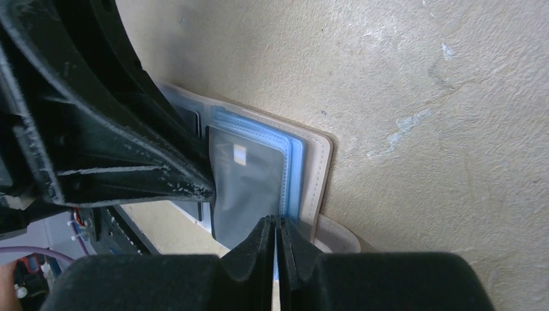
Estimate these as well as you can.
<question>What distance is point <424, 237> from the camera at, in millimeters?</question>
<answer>about 113 millimeters</answer>
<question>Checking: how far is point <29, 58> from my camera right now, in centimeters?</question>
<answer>about 10.4 centimeters</answer>
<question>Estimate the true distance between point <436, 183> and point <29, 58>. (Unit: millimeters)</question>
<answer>about 160 millimeters</answer>
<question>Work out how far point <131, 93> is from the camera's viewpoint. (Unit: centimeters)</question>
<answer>about 14.7 centimeters</answer>
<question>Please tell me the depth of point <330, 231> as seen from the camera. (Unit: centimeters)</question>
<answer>about 14.4 centimeters</answer>
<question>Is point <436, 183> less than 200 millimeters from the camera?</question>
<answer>yes</answer>
